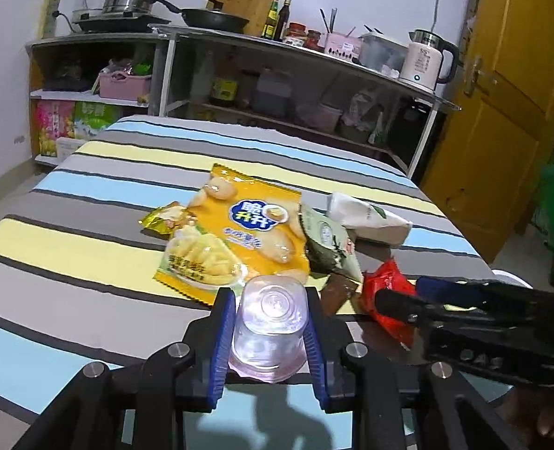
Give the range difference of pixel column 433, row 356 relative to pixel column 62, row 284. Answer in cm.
Approx. -4.0 cm.
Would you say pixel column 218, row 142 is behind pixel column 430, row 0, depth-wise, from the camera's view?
No.
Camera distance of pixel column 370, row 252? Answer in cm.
Approx. 28.7 cm.
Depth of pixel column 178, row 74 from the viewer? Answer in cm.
Approx. 101.5 cm.
